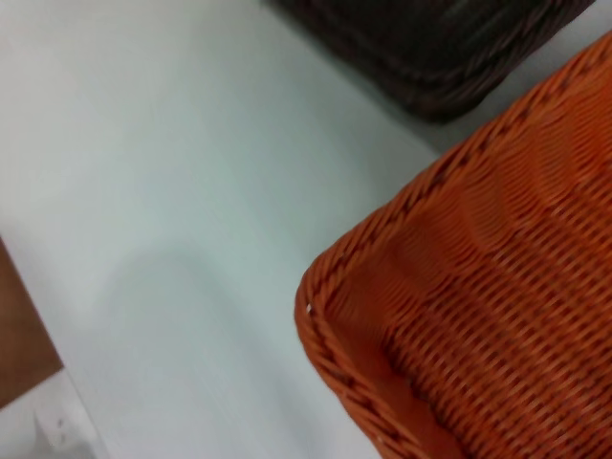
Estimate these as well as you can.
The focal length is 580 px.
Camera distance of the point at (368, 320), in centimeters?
Seen from the camera, the point at (368, 320) lies at a depth of 29.5 cm.

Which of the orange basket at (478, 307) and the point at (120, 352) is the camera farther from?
Between the orange basket at (478, 307) and the point at (120, 352), the object deeper in the scene is the point at (120, 352).

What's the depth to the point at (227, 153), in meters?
The estimated depth of the point at (227, 153) from the camera is 0.386 m.

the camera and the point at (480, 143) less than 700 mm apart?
yes

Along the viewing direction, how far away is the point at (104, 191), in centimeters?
The distance from the camera to the point at (104, 191) is 39.8 cm.

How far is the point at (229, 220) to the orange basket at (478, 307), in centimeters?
The distance from the point at (229, 220) to the orange basket at (478, 307) is 16.1 cm.

